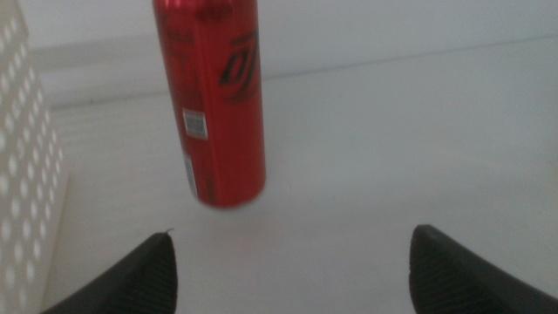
Relative to the end effector, the can at (214,97) falls on the left.
Projected onto the approach axis, the distance from the fingertips to the can at (214,97) comes to 117 millimeters.
The TCP, moving up or down in the tool frame to center on the can at (214,97), needs to go 25 millimeters up.
